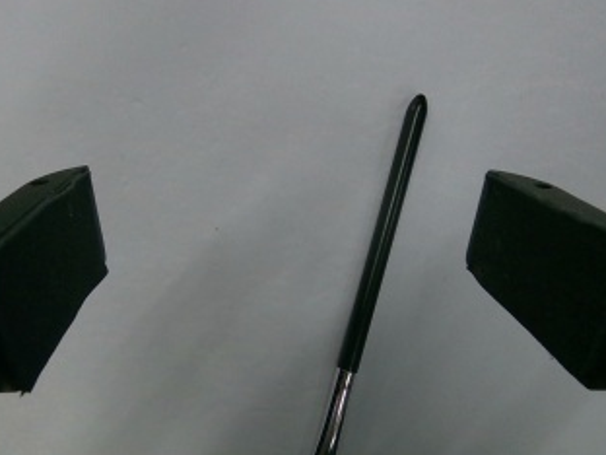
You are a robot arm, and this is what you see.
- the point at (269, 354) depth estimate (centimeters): 15.5
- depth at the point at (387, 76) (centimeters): 16.1
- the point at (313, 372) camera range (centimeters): 15.5
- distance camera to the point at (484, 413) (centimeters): 15.7
